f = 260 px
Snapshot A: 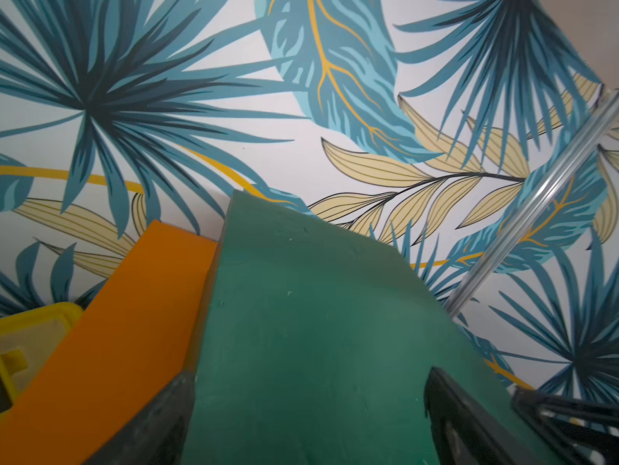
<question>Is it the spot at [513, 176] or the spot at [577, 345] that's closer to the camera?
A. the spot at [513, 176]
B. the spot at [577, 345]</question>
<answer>B</answer>
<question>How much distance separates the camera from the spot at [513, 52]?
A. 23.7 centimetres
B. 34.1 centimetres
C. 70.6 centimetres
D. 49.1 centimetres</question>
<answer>D</answer>
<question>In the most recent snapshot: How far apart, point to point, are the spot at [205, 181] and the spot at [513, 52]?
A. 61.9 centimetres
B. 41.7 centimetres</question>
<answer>A</answer>
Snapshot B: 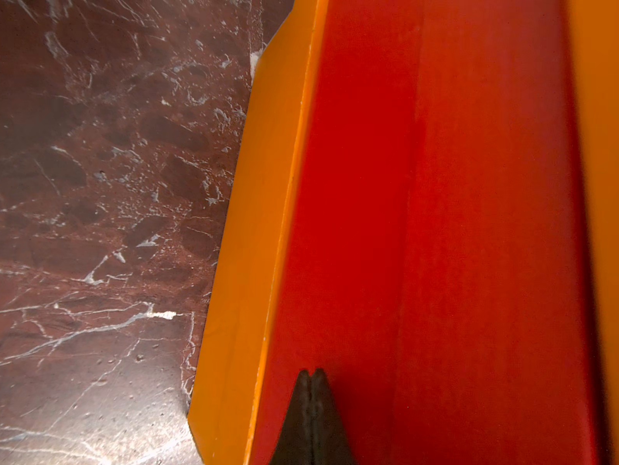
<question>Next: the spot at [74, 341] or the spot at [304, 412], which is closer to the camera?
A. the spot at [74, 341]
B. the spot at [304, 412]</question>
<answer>B</answer>
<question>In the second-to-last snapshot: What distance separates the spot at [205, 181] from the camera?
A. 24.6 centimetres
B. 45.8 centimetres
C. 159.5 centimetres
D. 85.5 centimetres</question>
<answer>B</answer>
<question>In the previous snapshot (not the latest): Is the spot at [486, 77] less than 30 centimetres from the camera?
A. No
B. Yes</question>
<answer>A</answer>
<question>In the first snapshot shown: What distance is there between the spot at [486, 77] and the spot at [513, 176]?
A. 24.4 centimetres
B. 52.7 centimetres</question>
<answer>A</answer>
